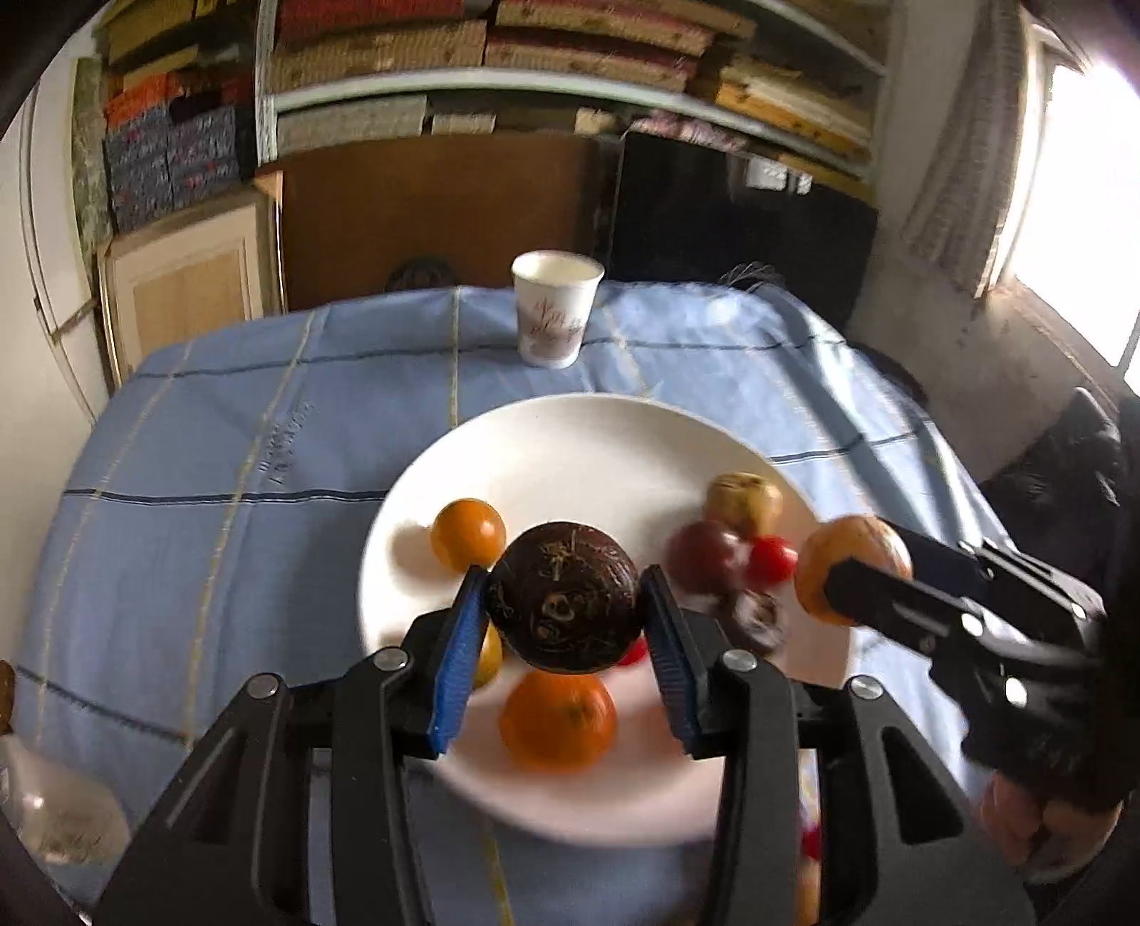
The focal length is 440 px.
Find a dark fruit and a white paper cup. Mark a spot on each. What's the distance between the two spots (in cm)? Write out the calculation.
Dark fruit: at (563, 586), depth ≈ 10.4 cm
White paper cup: at (556, 284), depth ≈ 30.8 cm
Offset in the image plane ≈ 16.7 cm
Depth offset = 30.8 - 10.4 = 20.4 cm
Straight-line distance = √(offset in the image plane² + depth offset²) = √(16.7² + 20.4²) = 26.4 cm
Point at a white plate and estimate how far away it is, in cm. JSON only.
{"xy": [627, 467], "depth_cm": 28.3}
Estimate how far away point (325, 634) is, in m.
0.190
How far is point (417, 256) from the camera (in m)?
1.000
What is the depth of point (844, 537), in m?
0.119
